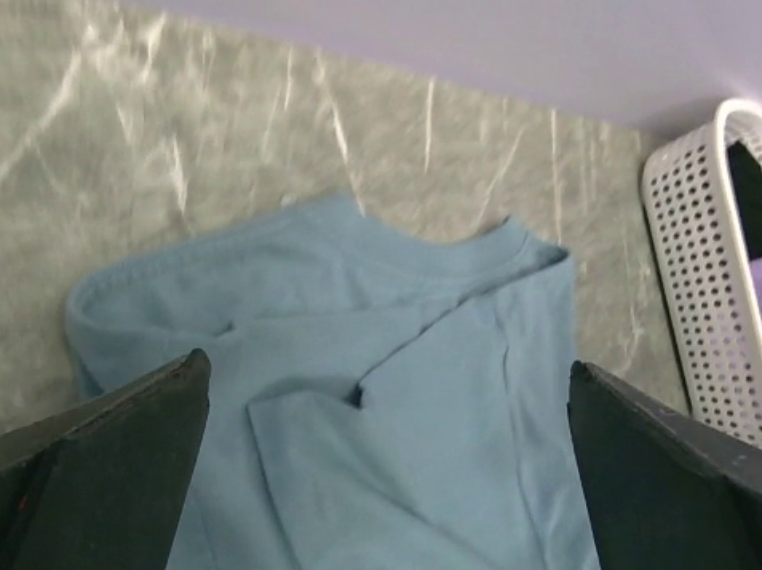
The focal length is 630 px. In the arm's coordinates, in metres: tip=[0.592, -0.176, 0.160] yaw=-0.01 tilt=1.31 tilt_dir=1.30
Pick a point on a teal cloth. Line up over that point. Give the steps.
Teal cloth: pixel (384, 524)
Going straight down, the gripper lands at: (152, 419)
Offset right in the picture ≈ 0.125 m
Offset up in the picture ≈ -0.039 m
Picture right, in the arm's axes = (cos(yaw), sin(yaw)) = (cos(-0.01), sin(-0.01)) = (1.000, -0.010)
Picture up, in the arm's axes = (-sin(yaw), cos(yaw)) = (0.010, 1.000)
Move = offset right * picture right + offset up * picture up = 0.125 * (1.000, -0.010) + (-0.039) * (0.010, 1.000) = (0.125, -0.040) m
Target = tip + move = (0.592, -0.176) + (0.125, -0.040) = (0.717, -0.216) m
Distance to move = sqrt(0.125^2 + (-0.040)^2) = 0.131 m
Lined up already (within 0.02 m)? 0.131 >= 0.02, so no
